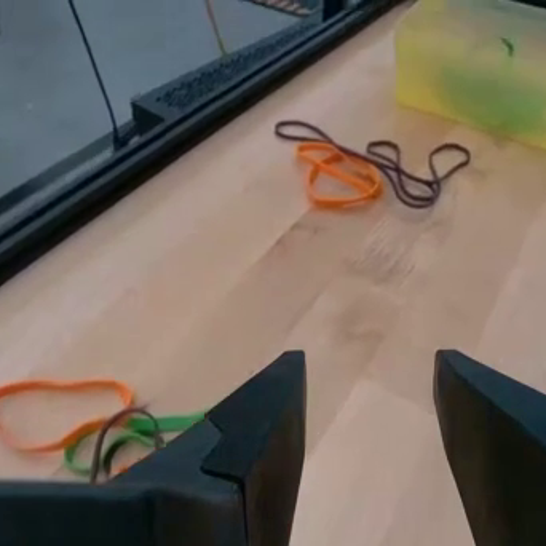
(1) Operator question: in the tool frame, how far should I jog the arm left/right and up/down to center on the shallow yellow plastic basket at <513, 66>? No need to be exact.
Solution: Right: 5 in, up: 3 in
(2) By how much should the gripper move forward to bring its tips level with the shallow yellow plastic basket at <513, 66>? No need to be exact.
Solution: 14 in
